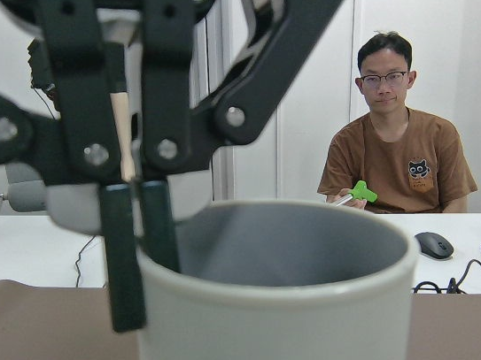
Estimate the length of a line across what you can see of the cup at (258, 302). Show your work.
Physical size ~ 7.0 cm
Edges: (145, 302), (410, 302)
Size in the image = 410 - 145 = 265 px
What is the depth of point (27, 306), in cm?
59.7
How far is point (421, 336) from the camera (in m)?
0.499
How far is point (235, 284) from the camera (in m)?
0.170
